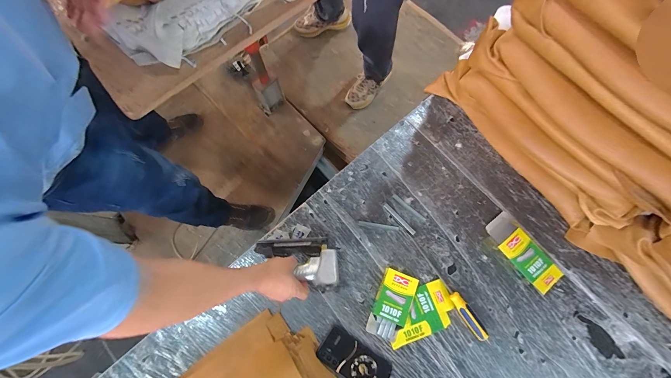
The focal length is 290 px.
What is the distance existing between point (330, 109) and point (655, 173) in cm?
114.7

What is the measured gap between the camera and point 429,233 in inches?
28.01

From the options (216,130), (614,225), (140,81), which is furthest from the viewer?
(216,130)

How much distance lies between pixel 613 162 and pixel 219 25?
0.752 m

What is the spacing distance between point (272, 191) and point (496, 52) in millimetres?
929

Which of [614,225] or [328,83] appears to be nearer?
[614,225]

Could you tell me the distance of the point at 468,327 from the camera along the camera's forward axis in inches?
25.73

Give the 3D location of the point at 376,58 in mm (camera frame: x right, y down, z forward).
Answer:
(172, -551, 1200)

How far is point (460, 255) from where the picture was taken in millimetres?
701

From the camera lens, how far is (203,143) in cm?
128.8

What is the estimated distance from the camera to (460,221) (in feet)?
2.355

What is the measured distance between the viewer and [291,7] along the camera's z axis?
518 millimetres

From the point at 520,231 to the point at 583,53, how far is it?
0.402 meters

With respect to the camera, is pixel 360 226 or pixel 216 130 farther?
pixel 216 130

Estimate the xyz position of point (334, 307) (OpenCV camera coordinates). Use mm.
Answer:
(-2, 281, 675)

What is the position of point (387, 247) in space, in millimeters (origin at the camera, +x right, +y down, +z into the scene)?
(129, 145, 708)

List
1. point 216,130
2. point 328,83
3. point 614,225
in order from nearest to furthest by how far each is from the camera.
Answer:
1. point 614,225
2. point 216,130
3. point 328,83

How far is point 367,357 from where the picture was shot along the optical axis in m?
0.639

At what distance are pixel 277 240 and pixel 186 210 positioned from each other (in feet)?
0.982

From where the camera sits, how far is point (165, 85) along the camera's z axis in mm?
479

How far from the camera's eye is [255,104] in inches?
51.67

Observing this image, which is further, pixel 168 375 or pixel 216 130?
pixel 216 130

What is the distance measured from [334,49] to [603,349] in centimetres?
151.5
